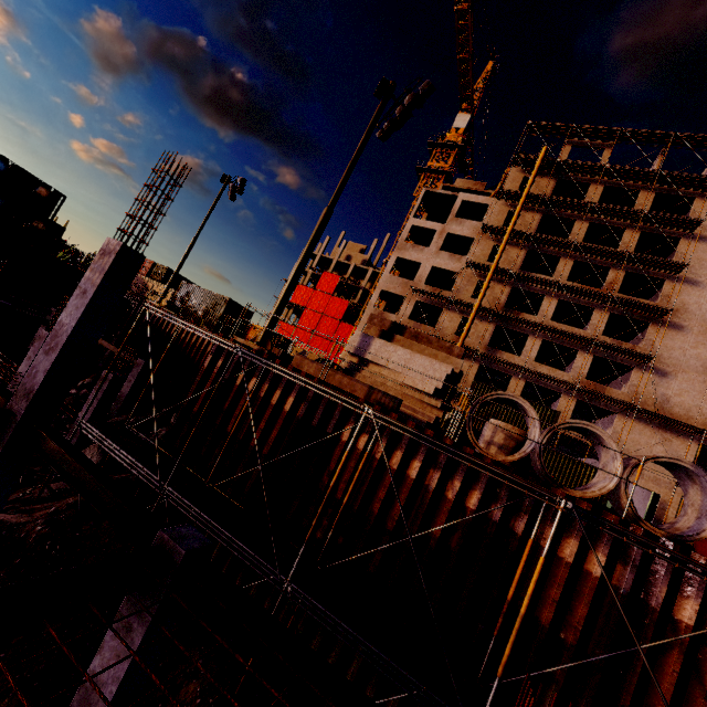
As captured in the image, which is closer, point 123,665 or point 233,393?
point 123,665

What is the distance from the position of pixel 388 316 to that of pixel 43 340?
27.1 meters

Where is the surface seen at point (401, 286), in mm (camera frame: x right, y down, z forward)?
(4987, -6936, 36688)

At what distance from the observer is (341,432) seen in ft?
31.1

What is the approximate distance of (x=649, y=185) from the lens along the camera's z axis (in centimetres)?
3158

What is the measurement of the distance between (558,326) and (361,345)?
80.5ft

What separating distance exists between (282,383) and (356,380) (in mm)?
2345

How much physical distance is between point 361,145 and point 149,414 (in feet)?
60.1

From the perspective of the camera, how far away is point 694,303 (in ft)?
92.0

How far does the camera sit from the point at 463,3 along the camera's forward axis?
137ft

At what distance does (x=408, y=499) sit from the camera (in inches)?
338

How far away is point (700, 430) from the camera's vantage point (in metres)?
24.4

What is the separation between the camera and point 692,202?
31219 millimetres

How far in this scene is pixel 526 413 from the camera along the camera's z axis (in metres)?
9.18

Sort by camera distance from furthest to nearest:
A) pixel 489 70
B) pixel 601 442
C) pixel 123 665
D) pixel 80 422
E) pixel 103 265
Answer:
1. pixel 489 70
2. pixel 80 422
3. pixel 601 442
4. pixel 103 265
5. pixel 123 665

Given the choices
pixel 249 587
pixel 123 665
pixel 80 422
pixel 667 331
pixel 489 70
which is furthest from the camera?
pixel 489 70

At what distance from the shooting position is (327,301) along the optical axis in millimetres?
65250

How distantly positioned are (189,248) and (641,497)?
1617 inches

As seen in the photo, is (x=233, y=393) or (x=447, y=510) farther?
(x=233, y=393)

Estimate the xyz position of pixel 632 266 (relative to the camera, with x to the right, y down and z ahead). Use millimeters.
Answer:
(23820, -7405, 30188)

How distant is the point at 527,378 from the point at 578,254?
12.3 m

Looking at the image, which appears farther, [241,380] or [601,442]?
[241,380]

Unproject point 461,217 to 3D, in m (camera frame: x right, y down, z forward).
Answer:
(12.45, -15.78, 40.88)
